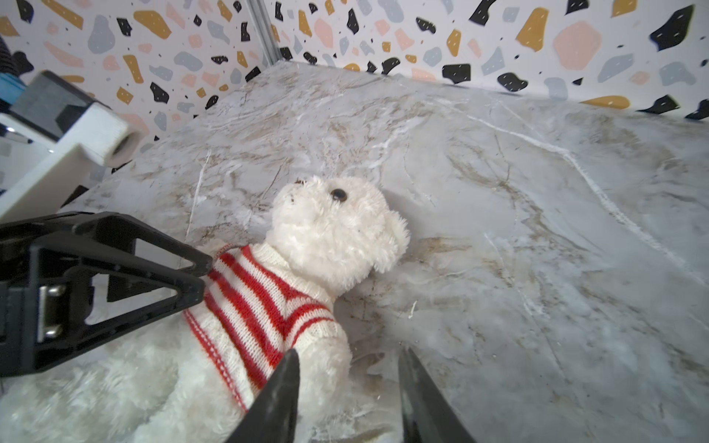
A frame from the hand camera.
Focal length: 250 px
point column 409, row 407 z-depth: 7.8 cm
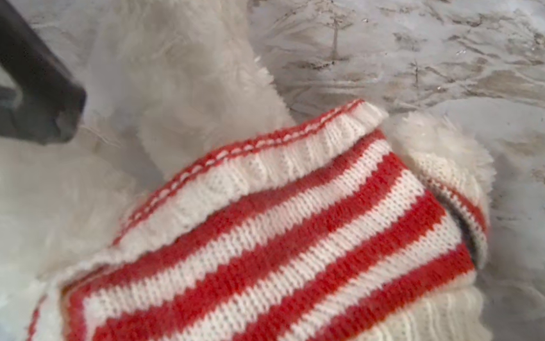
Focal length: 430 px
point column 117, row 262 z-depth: 13.0 cm
